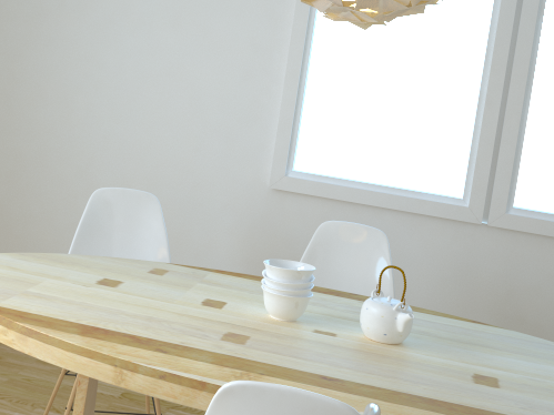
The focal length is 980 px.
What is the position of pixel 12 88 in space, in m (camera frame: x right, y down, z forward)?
(-1.27, -0.57, 4.61)

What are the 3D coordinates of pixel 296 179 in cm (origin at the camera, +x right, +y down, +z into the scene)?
(9, -13, 439)

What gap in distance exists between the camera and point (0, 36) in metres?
4.59

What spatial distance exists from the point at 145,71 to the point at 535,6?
174 cm

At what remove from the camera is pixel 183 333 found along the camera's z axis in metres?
2.58

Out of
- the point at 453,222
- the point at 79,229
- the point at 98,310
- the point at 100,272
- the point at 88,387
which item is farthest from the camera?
the point at 453,222

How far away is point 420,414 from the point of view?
2.26 m

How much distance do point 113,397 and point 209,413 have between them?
2407 mm

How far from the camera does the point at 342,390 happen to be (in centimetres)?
234

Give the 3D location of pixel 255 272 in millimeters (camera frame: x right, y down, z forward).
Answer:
(-98, 292, 4521)

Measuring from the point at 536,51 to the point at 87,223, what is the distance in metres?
2.01

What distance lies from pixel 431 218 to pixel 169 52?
1389mm

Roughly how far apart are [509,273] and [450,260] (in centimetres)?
25

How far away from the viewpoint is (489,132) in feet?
13.9

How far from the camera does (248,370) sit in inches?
93.3

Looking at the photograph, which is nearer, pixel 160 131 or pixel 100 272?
pixel 100 272

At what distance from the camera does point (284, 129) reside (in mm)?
4373

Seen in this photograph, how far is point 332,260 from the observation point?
3.75 m

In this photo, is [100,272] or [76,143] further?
[76,143]

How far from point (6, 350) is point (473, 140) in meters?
2.27

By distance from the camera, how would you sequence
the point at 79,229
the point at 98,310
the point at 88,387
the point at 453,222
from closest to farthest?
the point at 98,310
the point at 88,387
the point at 79,229
the point at 453,222

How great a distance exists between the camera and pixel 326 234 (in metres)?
3.76
